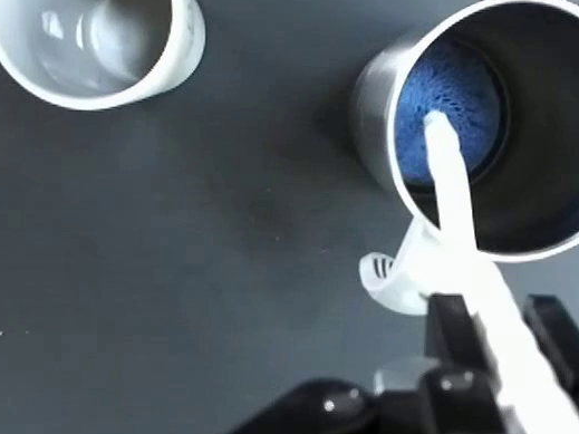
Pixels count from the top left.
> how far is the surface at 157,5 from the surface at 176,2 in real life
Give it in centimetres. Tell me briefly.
From the surface at 176,2 to the surface at 157,5 it is 12.2 cm.
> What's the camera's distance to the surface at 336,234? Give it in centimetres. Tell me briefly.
The surface at 336,234 lies at roughly 49.8 cm from the camera.
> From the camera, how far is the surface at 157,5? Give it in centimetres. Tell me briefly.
Measured from the camera, the surface at 157,5 is 48.0 cm away.
